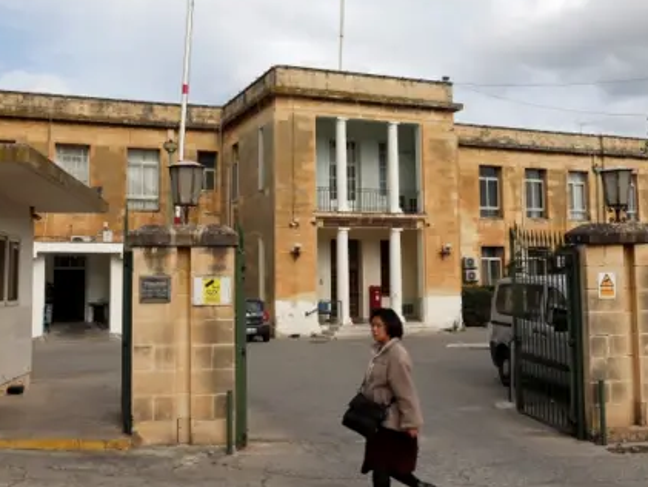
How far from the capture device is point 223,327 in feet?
27.3

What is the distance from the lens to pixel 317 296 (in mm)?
27286

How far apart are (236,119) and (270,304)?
25.1ft

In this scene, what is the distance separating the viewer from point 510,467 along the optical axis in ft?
25.1

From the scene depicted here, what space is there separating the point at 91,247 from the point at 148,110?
608 cm

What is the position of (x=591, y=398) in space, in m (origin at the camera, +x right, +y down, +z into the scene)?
(2.95, 1.70, 8.59)

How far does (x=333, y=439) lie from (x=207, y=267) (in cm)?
253

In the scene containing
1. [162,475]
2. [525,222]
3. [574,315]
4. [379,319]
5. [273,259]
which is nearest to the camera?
[379,319]

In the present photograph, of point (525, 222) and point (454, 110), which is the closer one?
point (454, 110)

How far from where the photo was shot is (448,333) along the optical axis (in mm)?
27312

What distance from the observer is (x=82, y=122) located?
2871 cm

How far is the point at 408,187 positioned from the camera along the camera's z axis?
101 ft

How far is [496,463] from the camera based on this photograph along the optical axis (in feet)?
25.8

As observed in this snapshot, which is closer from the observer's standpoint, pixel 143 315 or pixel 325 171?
pixel 143 315

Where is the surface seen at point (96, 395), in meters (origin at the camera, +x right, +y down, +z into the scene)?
(-3.52, 2.34, 12.15)

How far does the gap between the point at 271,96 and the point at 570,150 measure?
1565 centimetres

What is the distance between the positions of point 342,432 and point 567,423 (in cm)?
266

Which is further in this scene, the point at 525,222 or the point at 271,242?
the point at 525,222

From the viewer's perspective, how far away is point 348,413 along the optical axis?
230 inches

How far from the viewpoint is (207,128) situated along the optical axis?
30932 millimetres

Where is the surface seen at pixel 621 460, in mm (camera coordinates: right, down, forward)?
(2982, 2167, 7859)

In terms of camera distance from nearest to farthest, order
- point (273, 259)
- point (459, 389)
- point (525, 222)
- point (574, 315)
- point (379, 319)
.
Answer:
1. point (379, 319)
2. point (574, 315)
3. point (459, 389)
4. point (273, 259)
5. point (525, 222)

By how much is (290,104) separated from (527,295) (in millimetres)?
17787
